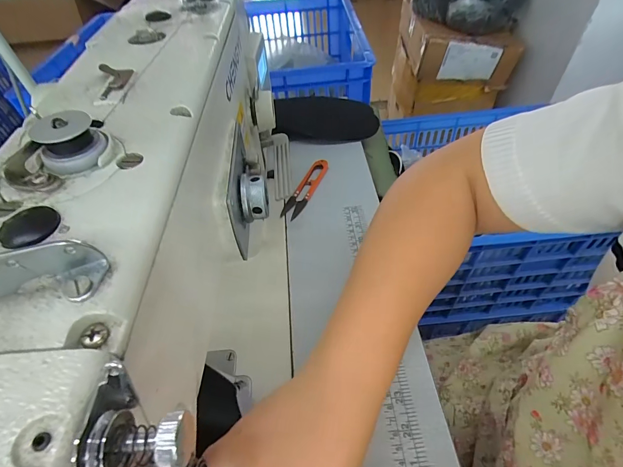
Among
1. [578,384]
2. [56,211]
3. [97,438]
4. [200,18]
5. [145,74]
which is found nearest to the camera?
[97,438]

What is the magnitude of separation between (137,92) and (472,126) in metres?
0.851

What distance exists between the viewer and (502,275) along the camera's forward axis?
68.0 cm

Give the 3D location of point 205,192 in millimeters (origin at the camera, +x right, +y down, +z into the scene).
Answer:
(-70, -27, 228)

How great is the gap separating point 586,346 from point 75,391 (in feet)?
0.977

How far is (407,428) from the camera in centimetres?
28.8

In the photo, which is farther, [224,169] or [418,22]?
[418,22]

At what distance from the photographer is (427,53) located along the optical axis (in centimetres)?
124.4

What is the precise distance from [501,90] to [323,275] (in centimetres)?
131.2

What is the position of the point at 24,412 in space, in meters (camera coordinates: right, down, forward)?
(-0.077, 0.048, 0.093)

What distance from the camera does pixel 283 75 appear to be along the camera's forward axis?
1.957 ft

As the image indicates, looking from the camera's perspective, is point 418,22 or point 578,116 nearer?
point 578,116

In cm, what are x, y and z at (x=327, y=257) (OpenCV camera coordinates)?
(1.9, 2.8, 40.7)

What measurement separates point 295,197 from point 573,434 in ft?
1.190

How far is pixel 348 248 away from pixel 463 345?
0.814ft

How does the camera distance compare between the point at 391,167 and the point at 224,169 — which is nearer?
the point at 224,169

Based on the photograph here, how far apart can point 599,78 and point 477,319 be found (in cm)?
91.3

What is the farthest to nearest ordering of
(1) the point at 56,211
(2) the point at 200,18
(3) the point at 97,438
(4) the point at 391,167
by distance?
(4) the point at 391,167 → (2) the point at 200,18 → (1) the point at 56,211 → (3) the point at 97,438

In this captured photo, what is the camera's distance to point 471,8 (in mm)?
1279

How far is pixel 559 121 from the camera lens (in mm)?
235

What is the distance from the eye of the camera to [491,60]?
128.4 cm

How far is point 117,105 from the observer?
0.198 m

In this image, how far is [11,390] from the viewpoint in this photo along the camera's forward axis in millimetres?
96
